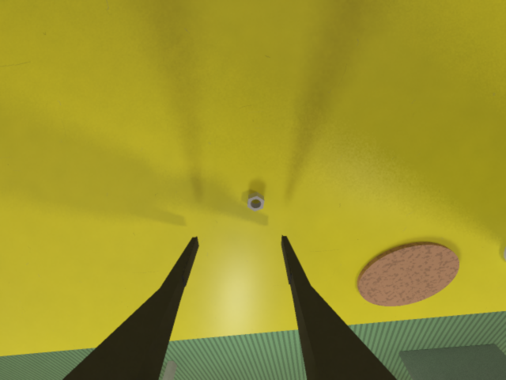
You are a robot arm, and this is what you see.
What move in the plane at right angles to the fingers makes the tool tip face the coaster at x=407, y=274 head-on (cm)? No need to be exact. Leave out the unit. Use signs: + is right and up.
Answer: [17, -6]
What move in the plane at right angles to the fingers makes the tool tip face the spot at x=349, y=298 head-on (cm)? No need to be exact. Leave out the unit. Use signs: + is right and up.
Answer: [13, -11]
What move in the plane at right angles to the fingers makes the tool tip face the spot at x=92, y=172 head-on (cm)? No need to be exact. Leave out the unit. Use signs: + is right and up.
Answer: [-11, 5]
